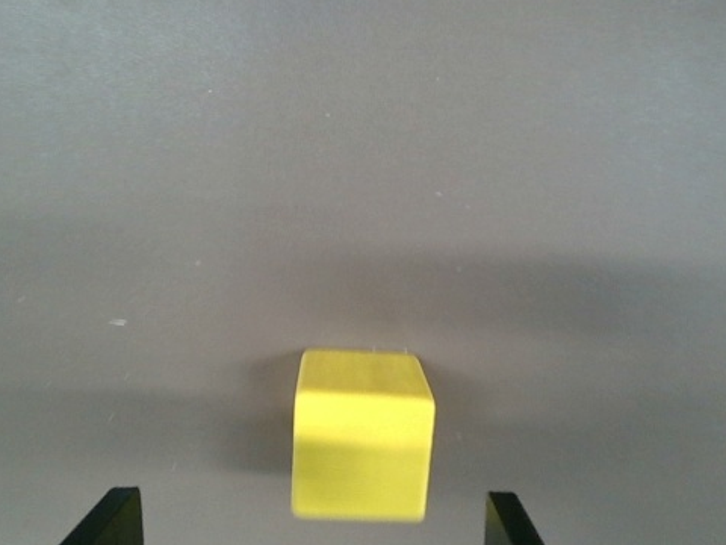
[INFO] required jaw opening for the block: 0.050 m.
